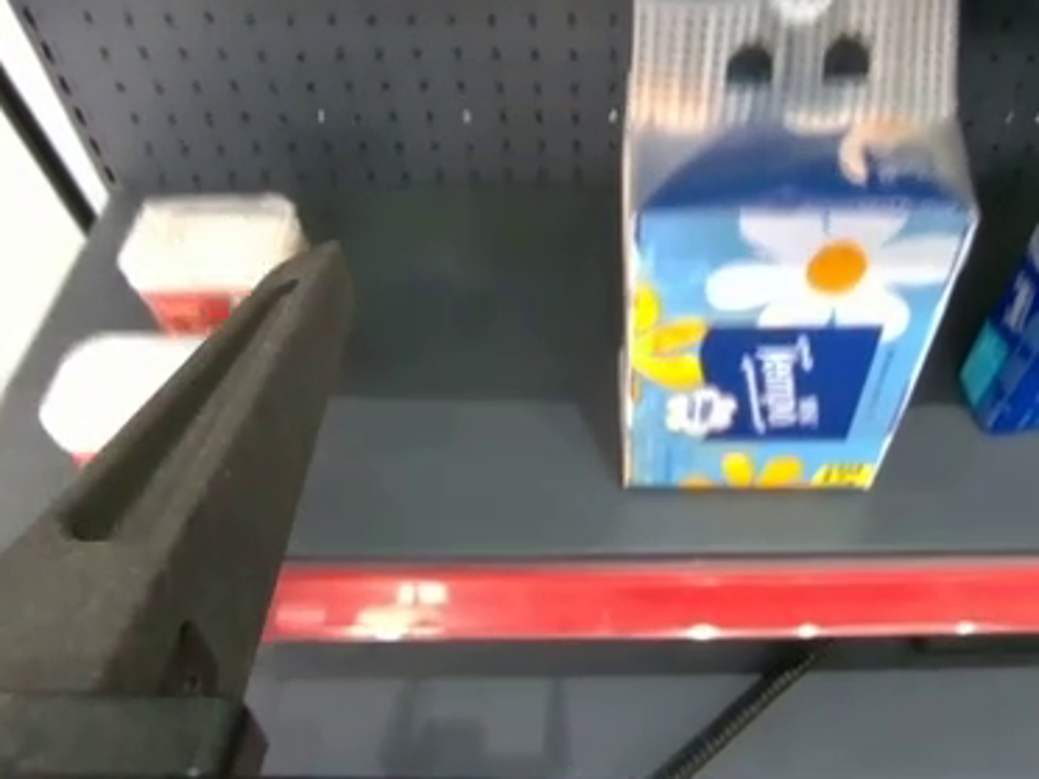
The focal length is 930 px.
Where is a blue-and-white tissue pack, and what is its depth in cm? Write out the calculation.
Location: (800, 280)
Edges: (624, 227), (976, 227)
Size in the image = 976 - 624 = 352 px
Physical size ~ 14.0 cm
Distance from the camera = focal length * physical size / size in the image = 930 * 14.0 / 352 = 37.0 cm
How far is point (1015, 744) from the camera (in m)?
0.781
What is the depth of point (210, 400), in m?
0.096
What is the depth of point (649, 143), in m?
0.374
